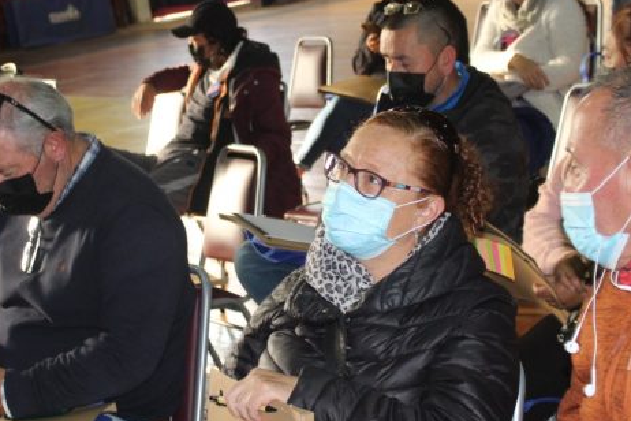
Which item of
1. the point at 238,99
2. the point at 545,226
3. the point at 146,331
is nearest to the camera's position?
the point at 146,331

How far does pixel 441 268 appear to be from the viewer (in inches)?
85.1

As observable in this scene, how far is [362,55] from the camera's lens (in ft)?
22.2

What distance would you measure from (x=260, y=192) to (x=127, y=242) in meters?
1.42

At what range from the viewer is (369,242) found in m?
2.30

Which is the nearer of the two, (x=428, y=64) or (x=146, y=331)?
(x=146, y=331)

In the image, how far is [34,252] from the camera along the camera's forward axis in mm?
3054

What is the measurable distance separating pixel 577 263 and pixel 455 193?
3.73ft

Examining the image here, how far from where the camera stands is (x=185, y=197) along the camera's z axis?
5576 mm

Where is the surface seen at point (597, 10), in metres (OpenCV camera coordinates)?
(1.63, -1.16, 7.04)

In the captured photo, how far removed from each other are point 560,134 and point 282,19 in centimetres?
1386

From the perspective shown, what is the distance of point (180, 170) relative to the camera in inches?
222

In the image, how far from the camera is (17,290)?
10.1ft

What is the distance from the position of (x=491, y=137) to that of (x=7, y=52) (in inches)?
646

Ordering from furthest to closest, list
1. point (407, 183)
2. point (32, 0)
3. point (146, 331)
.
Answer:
1. point (32, 0)
2. point (146, 331)
3. point (407, 183)

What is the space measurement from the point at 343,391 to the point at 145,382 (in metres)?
1.00

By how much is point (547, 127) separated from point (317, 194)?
1590 millimetres

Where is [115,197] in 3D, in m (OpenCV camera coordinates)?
(-0.48, -0.03, 2.93)

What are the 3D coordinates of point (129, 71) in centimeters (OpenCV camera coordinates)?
(-228, -170, 1481)

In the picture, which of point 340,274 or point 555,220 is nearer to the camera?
point 340,274

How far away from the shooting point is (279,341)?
2.25 meters

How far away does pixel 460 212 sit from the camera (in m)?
2.39

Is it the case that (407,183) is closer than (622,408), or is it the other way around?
(622,408)
